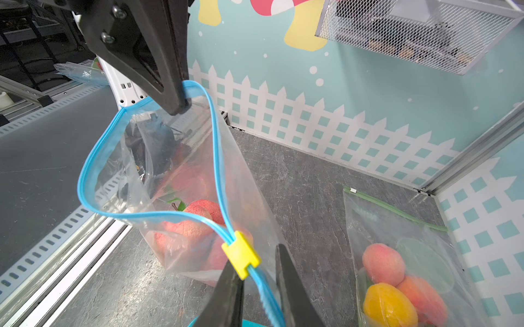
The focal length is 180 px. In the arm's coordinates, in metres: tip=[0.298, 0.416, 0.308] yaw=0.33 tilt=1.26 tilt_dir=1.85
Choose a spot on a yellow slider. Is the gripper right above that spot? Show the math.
Yellow slider: pixel (241, 255)
Spot straight below the gripper: (259, 262)
Offset right in the image ≈ -0.011 m
Offset up in the image ≈ -0.005 m, after correcting for the viewing angle (in raw pixels, the point is above the landing spot)
Image right, in the arm's axes = (cos(yaw), sin(yaw)) = (cos(0.33), sin(0.33)) = (0.946, 0.324)
Image up, in the arm's axes = (-sin(yaw), cos(yaw)) = (-0.324, 0.946)
Move = offset right × image right + offset up × image up = -0.011 × (0.946, 0.324) + (-0.005) × (-0.324, 0.946) = (-0.009, -0.008) m
New position = tip + move = (0.298, 0.416) + (-0.009, -0.008) = (0.289, 0.408) m
Distance to move = √((-0.009)² + (-0.008)²) = 0.012 m
Lined up (within 0.02 m)? 0.012 < 0.02, so yes
